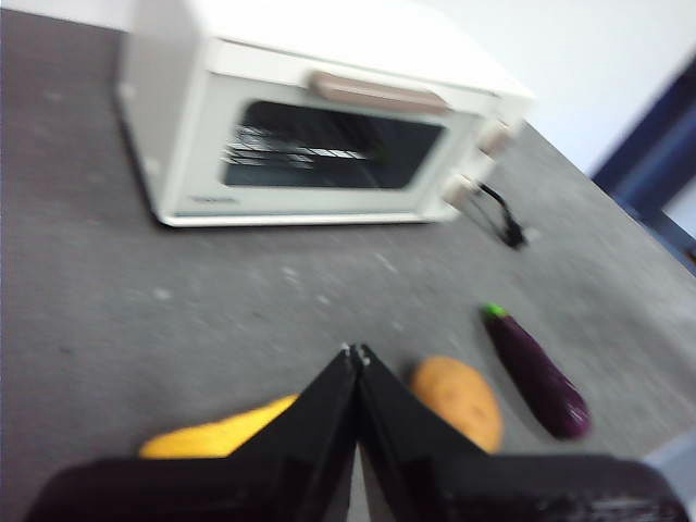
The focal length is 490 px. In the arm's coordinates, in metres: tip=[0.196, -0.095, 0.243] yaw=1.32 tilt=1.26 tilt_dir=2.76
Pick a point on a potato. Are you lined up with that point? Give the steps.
Potato: at (462, 400)
Spot straight below the gripper: below the picture
Offset right in the picture ≈ 0.164 m
Offset up in the picture ≈ 0.154 m
Picture right, in the arm's axes = (cos(yaw), sin(yaw)) = (cos(1.32), sin(1.32)) = (0.248, 0.969)
Picture up, in the arm's axes = (-sin(yaw), cos(yaw)) = (-0.969, 0.248)
Move = offset right · picture right + offset up · picture up = 0.164 · (0.248, 0.969) + 0.154 · (-0.969, 0.248) = (-0.109, 0.197) m
Goal = tip + move = (0.196, -0.095) + (-0.109, 0.197) = (0.087, 0.102) m
Length of the move = √((-0.109)² + 0.197²) = 0.225 m
Lined up (within 0.02 m)? 0.225 ≥ 0.02, so no
